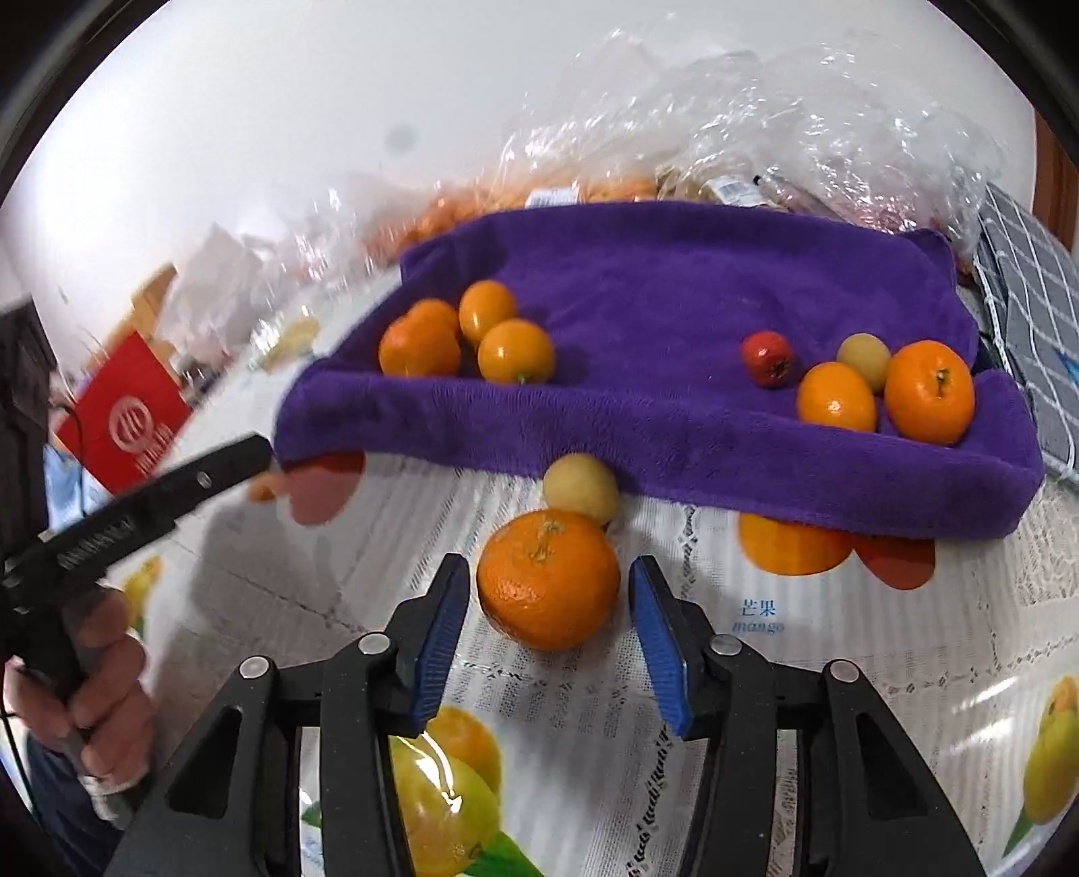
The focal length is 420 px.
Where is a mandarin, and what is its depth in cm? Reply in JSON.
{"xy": [548, 579], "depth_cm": 10.1}
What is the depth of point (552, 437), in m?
0.141
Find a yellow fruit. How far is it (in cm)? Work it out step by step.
Location: (582, 488)
Edge pixels: (546, 473), (619, 499)
Span in pixels = √((619 − 546)² + (499 − 473)²) = 77 px
Physical span ≈ 2.6 cm
Distance = focal length × physical span ÷ span in pixels = 420 × 2.6 ÷ 77 = 14.2 cm
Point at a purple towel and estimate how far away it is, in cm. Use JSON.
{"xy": [675, 283], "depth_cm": 22.4}
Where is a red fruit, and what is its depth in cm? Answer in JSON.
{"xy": [767, 357], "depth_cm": 14.7}
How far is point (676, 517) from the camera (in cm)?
13.8
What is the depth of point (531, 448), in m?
0.149
